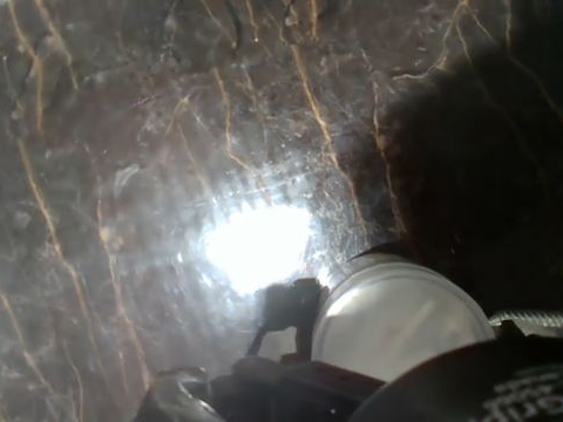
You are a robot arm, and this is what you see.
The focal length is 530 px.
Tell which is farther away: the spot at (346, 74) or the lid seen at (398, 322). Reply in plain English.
From the camera's viewpoint, the farther of the spot at (346, 74) and the lid seen at (398, 322) is the spot at (346, 74).
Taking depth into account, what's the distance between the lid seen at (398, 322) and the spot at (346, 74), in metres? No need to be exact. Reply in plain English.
The real-world distance between the lid seen at (398, 322) and the spot at (346, 74) is approximately 0.13 m.
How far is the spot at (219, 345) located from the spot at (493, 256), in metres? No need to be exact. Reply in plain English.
In the real scene, the spot at (219, 345) and the spot at (493, 256) are separated by 0.14 m, point to point.
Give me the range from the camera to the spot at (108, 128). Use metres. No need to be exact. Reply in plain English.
The spot at (108, 128) sits 0.27 m from the camera.
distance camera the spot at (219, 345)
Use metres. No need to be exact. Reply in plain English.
Along the camera's viewing axis, the spot at (219, 345) is 0.27 m out.
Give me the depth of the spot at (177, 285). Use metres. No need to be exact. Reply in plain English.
From where the picture was taken, the spot at (177, 285) is about 0.27 m away.
